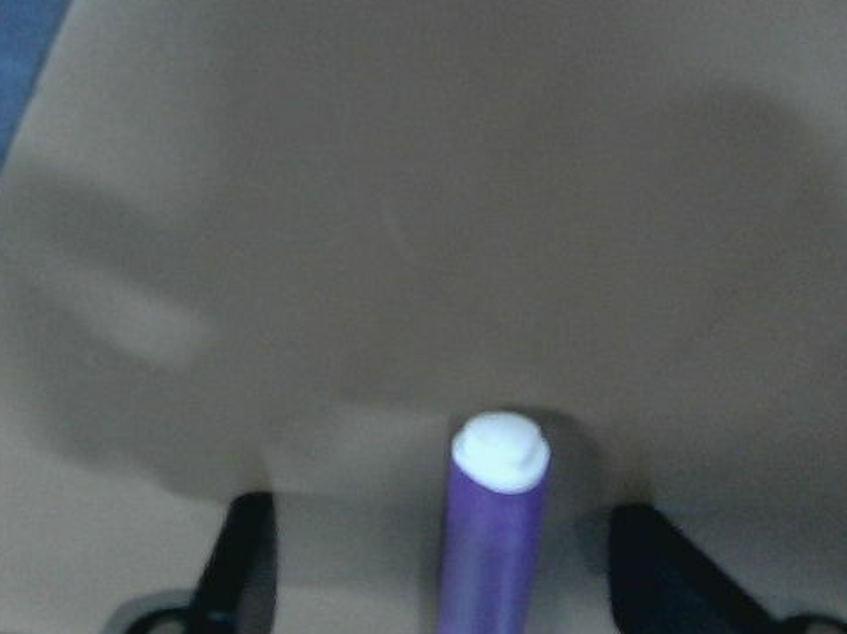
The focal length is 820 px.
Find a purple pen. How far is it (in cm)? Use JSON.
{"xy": [501, 452], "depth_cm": 12.8}
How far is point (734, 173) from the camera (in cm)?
11.7
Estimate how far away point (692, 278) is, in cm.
12.3
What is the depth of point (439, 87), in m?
0.114
